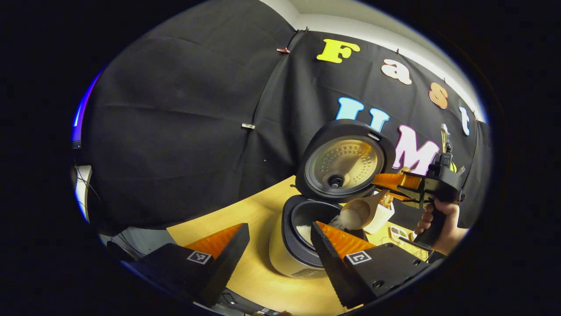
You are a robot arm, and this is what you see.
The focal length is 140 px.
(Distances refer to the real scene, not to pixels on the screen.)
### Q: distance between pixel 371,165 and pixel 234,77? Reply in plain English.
About 81.3 centimetres apart.

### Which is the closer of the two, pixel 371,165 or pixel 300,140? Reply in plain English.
Pixel 371,165 is the nearer one.

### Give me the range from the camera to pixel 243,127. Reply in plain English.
Depth: 86.9 centimetres.

